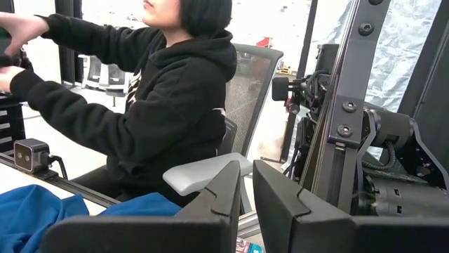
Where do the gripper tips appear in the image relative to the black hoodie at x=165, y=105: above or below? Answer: Below.
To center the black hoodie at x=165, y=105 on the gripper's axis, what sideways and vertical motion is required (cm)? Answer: 12.5 cm left; 4.8 cm down.
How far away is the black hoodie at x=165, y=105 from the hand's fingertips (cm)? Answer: Around 34.0 cm.
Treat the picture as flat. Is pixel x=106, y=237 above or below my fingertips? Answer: Below.
